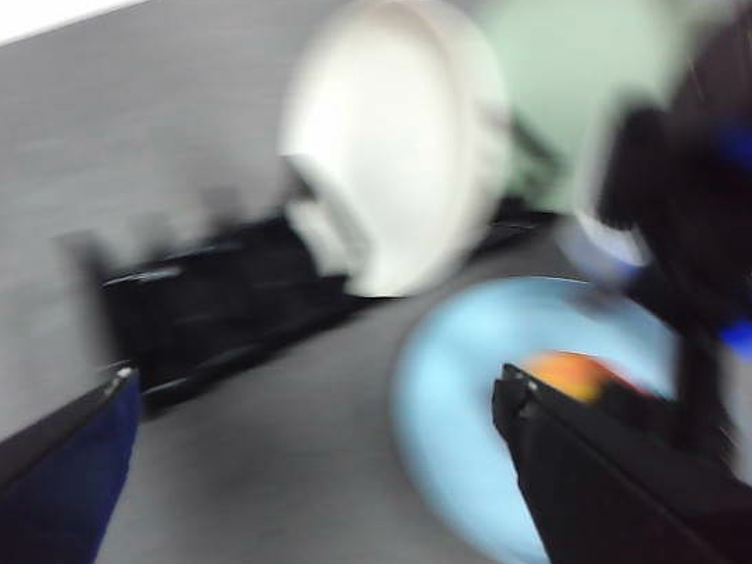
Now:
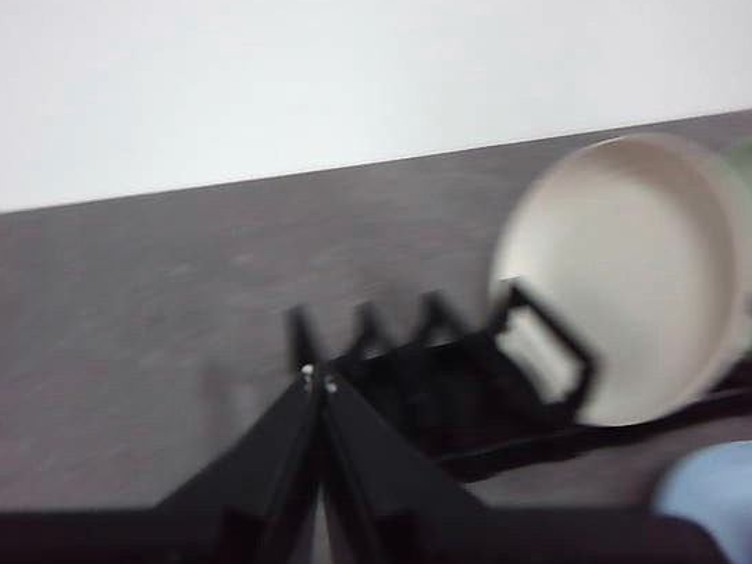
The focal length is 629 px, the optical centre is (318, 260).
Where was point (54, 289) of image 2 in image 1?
out of view
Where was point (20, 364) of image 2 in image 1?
out of view
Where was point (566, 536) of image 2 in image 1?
on the gripper
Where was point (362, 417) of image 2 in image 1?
on the gripper
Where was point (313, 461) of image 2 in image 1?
on the gripper
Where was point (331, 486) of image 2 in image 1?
on the gripper
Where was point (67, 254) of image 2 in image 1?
out of view
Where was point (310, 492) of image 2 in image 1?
on the gripper
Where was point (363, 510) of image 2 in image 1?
on the gripper
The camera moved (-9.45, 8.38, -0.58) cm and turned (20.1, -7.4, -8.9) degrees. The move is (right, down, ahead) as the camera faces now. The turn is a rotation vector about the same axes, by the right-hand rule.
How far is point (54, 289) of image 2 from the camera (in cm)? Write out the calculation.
Match in image 1: out of view, so can't triangulate
Estimated depth ≈ 62.0 cm
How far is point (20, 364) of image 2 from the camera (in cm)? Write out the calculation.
Match in image 1: out of view, so can't triangulate
Estimated depth ≈ 52.5 cm
